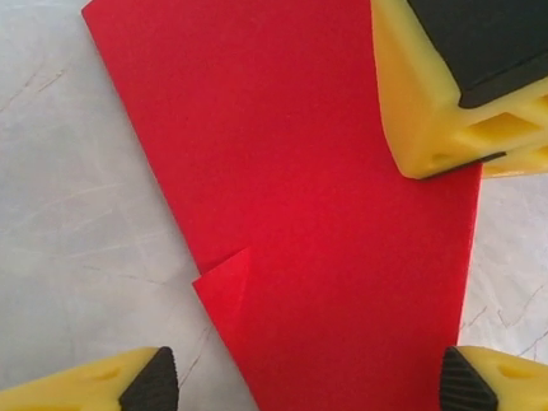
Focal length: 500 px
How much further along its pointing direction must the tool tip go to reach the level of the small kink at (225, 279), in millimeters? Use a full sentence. Moving straight along its axis, the tool tip reaches the level of the small kink at (225, 279) after 37 millimeters.
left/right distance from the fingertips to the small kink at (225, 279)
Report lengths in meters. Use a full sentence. The arm's lateral step to align the jaws with the small kink at (225, 279) is 0.021 meters left.
